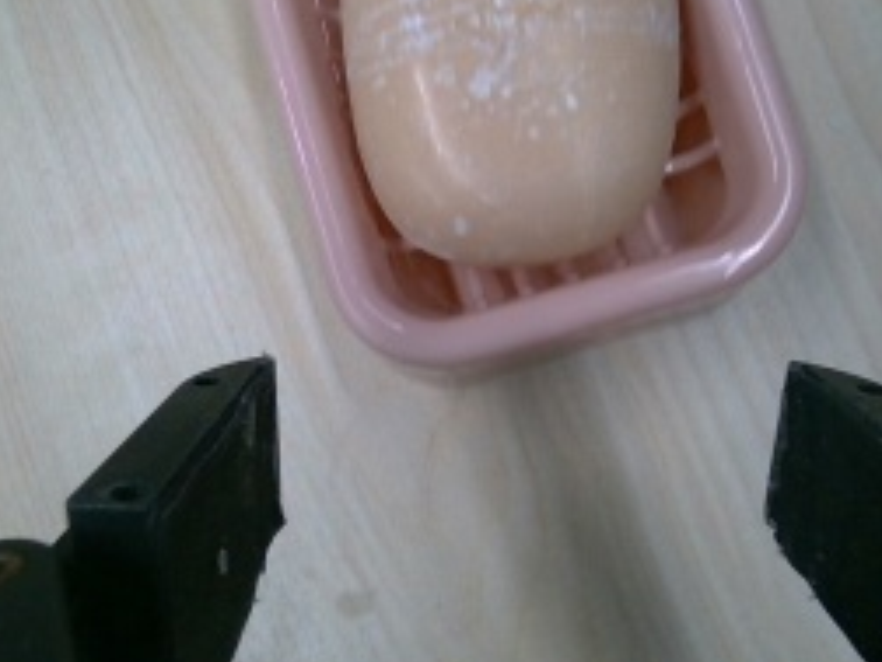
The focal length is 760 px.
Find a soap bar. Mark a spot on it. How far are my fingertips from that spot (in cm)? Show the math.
Where the fingertips would meet: at (510, 394), depth ~ 11.2 cm
Soap bar: at (509, 26), depth ~ 12.2 cm
Forward = object depth - fingertip depth = 12.2 - 11.2 = 1.0 cm
Right of the fingertips ~ 0.1 cm
Down from the fingertips ~ -5.8 cm
Distance = sqrt(forward**2 + right**2 + down**2) = sqrt(1.0**2 + 0.1**2 + (-5.8)**2) = 5.9 cm
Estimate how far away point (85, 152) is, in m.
0.17
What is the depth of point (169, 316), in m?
0.17
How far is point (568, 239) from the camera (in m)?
0.13
